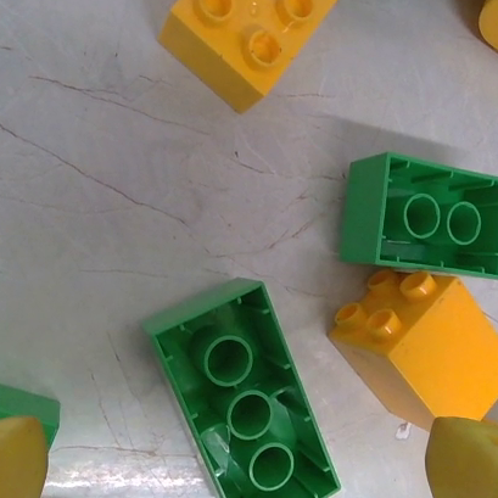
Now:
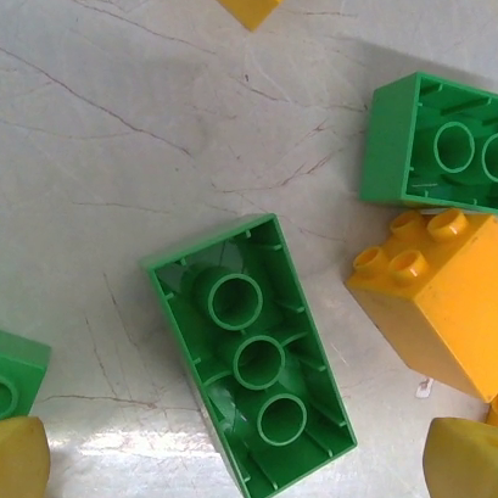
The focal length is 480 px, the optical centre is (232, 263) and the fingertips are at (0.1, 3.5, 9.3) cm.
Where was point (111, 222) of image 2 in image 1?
[115, 287]
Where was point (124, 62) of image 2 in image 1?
[127, 144]
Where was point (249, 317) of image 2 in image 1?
[240, 373]
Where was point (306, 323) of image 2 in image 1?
[292, 378]
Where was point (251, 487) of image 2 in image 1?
out of view
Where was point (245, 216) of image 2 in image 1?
[236, 279]
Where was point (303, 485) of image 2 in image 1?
out of view
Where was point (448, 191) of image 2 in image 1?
[420, 250]
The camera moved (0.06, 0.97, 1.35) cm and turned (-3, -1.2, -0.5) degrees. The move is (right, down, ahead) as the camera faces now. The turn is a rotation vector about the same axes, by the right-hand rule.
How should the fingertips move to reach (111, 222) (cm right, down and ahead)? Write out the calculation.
In image 1: (115, 287)
Lens distortion: small
Without the rotation = (115, 287) rotated by (3, 1.2, 0.5) degrees = (126, 261)
Disparity in y = 261 - 222 = 39 px
Pixels from centre = 261 - 263 = -2 px
Depth = (focal length × move down - pixels from centre × move ahead) / disparity = (480 × 0.97 - (-2) × 1.35) / 39 = (465.6 - (-2.7)) / 39 = 468.3 / 39 = 12.0 cm
Right of the camera = (x - centre x) × depth / focal length = (111 - 232) × 12.0 / 480 = -3.0 cm
Down from the camera = (y - centre y) × depth / focal length = (222 - 263) × 12.0 / 480 = -1.0 cm
From the fingertips = (right, down, depth) - fingertips = (-3.0, -1.0, 12.0) - (0.1, 3.5, 9.3) = (-3.1, -4.5, 2.7) cm
If I closed now, would that point be between the fingertips? no
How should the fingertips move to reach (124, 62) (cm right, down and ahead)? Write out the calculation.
In image 1: (127, 144)
Lens distortion: small
Without the rotation = (127, 144) rotated by (3, 1.2, 0.5) degrees = (137, 117)
Disparity in y = 117 - 62 = 55 px
Pixels from centre = 117 - 263 = -146 px
Depth = (focal length × move down - pixels from centre × move ahead) / disparity = (480 × 0.97 - (-146) × 1.35) / 55 = (465.6 - (-197.1)) / 55 = 662.7 / 55 = 12.0 cm
Right of the camera = (x - centre x) × depth / focal length = (124 - 232) × 12.0 / 480 = -2.7 cm
Down from the camera = (y - centre y) × depth / focal length = (62 - 263) × 12.0 / 480 = -5.0 cm
From the fingertips = (right, down, depth) - fingertips = (-2.7, -5.0, 12.0) - (0.1, 3.5, 9.3) = (-2.8, -8.5, 2.7) cm
If I closed now, would that point be between the fingertips? no
